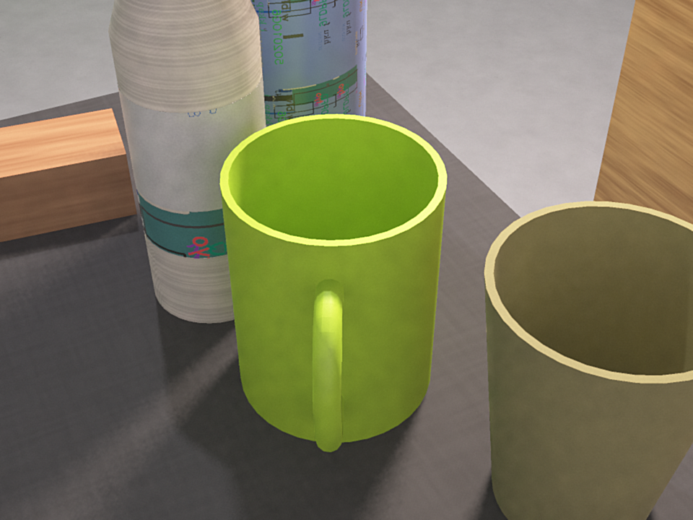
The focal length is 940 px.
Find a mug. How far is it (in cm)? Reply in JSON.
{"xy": [364, 276], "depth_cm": 33.4}
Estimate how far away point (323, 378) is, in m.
0.317
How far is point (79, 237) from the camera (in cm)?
49.5
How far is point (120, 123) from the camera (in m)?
0.580
